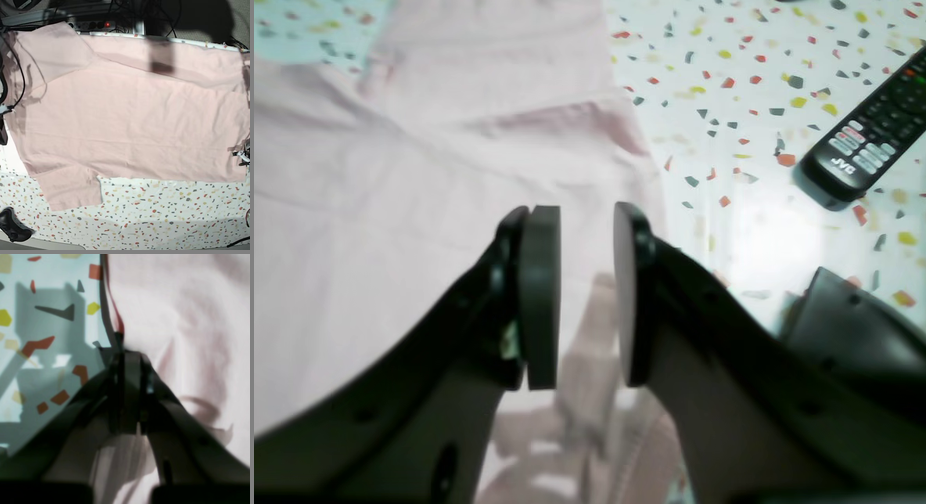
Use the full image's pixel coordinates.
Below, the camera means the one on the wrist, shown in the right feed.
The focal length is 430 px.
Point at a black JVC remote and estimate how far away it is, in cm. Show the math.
Position in the image: (878, 129)
Opposite edges: (865, 99), (911, 145)
Size in pixels = sqrt((911 - 865)^2 + (145 - 99)^2) = 65 px
Physical size ≈ 4.5 cm
Depth = focal length * physical size / size in pixels = 430 * 4.5 / 65 = 29.8 cm
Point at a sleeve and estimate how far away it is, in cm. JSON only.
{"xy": [494, 42], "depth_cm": 34.3}
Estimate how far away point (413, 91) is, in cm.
32.0
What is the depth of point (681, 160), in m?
0.30
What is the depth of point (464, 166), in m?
0.30
